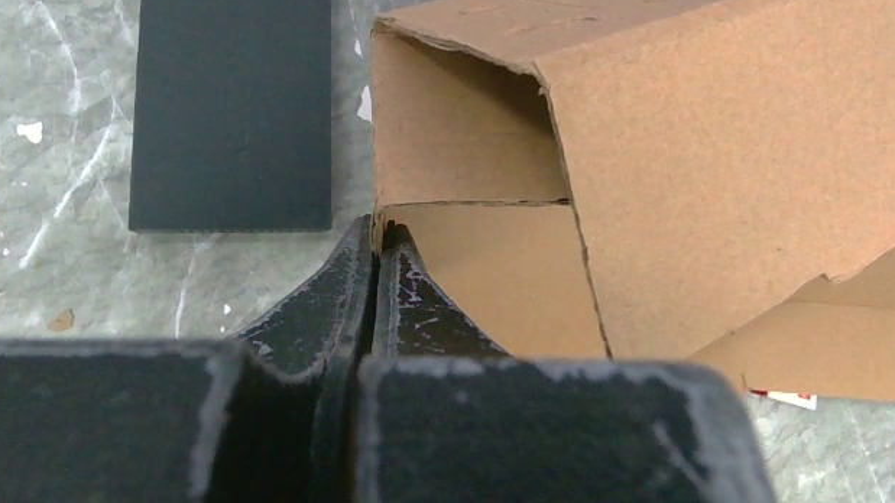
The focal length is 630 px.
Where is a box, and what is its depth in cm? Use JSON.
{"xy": [699, 130], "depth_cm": 11.4}
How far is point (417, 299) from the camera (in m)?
0.095
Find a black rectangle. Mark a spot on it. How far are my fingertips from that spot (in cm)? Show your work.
Where the fingertips would meet: pixel (384, 233), depth ≈ 14.9 cm
Black rectangle: pixel (230, 149), depth ≈ 32.1 cm
Forward = object depth − fingertip depth = 32.1 − 14.9 = 17.2 cm
Right of the fingertips ≈ -8.6 cm
Down from the fingertips ≈ -2.3 cm
Total distance = √(forward² + right² + down²) = √(17.2² + (-8.6)² + (-2.3)²) = 19.4 cm
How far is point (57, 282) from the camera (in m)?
0.311
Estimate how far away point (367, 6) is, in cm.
38.1
